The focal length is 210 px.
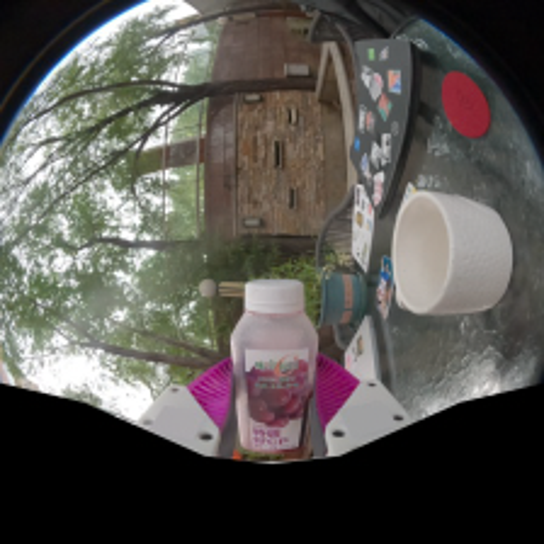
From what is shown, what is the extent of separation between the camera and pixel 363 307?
0.467 metres

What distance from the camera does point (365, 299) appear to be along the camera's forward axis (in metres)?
0.467
